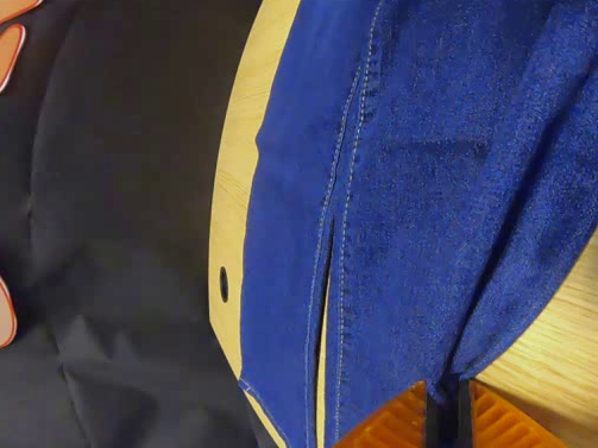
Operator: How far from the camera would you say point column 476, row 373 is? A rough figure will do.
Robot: 13 cm
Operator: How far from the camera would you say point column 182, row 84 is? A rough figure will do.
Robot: 66 cm
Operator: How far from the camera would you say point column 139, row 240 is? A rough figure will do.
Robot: 70 cm
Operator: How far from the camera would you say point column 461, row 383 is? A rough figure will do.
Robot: 13 cm
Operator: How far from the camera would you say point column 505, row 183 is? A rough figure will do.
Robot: 11 cm
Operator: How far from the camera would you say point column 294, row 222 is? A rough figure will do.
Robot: 32 cm
